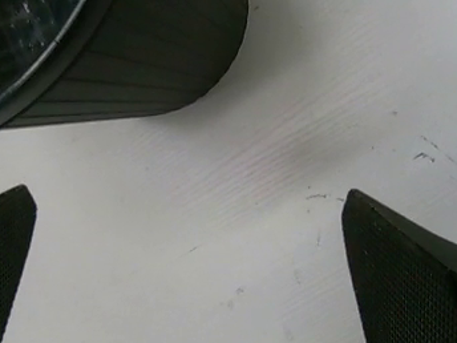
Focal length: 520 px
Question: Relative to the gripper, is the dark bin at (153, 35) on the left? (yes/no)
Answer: Yes

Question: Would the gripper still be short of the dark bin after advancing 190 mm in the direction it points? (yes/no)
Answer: No

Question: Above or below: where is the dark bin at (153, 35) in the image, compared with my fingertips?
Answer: Above

